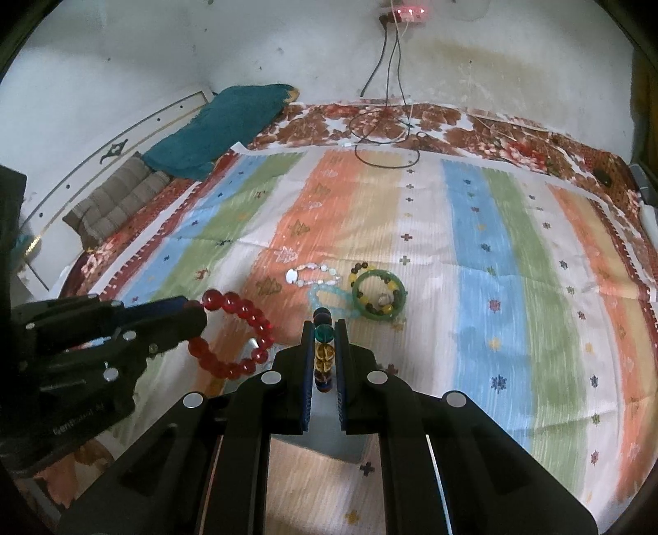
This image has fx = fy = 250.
Along the viewing direction, how far away is the striped cloth at column 494, row 264?
1. 20.1 cm
2. 55.6 cm
3. 33.4 cm
4. 12.1 cm
Answer: 3
The point at column 510, row 143 and the point at column 133, row 351: which is further from the camera?
1. the point at column 510, row 143
2. the point at column 133, row 351
Answer: 1
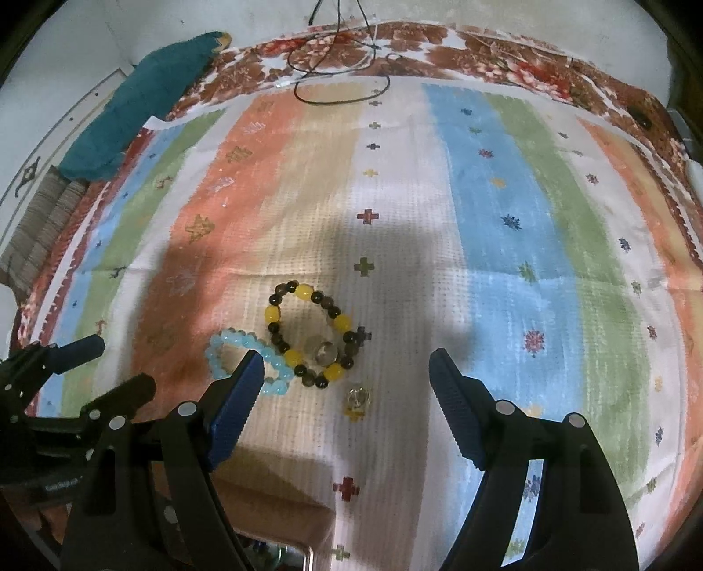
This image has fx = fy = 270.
Along the viewing direction, how far away is the point at column 328, row 177?
1. 27.1 cm
2. 13.9 cm
Answer: 1
The point at column 418, row 514 and the point at column 130, row 391: which is further from the camera?
1. the point at column 130, row 391
2. the point at column 418, row 514
Answer: 2
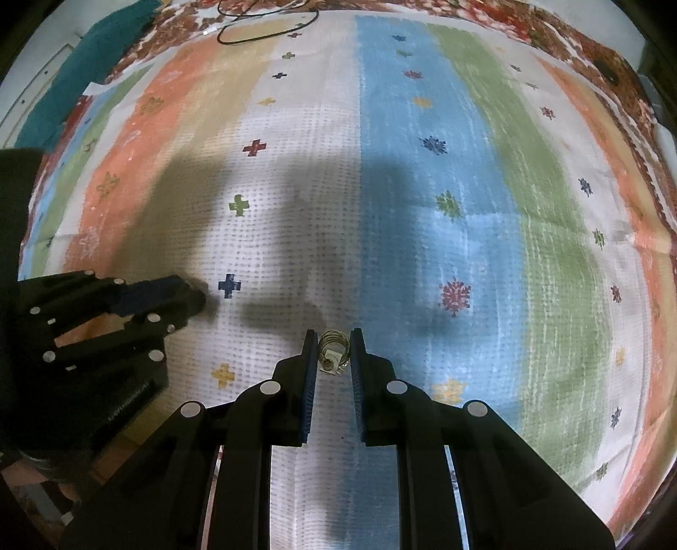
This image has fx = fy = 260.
Along the viewing direction, how far away is the striped cloth at column 423, row 236?
1. 27.9 cm
2. 7.9 cm
3. 14.8 cm
Answer: 3
The point at column 177, row 306 and the point at column 169, row 93: which is further from the camera?
1. the point at column 177, row 306
2. the point at column 169, row 93
Answer: 2
